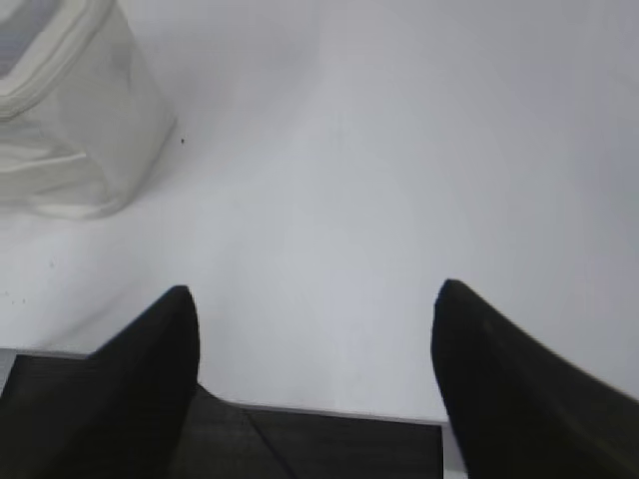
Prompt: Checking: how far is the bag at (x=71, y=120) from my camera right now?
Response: 32.7 centimetres, roughly.

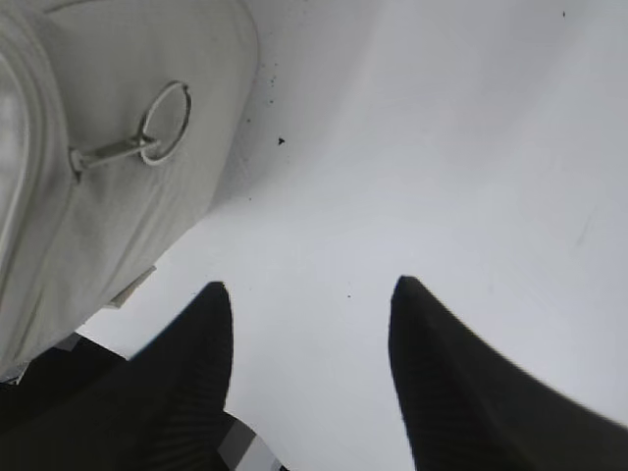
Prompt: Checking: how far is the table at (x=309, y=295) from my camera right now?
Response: 25.2 centimetres, roughly.

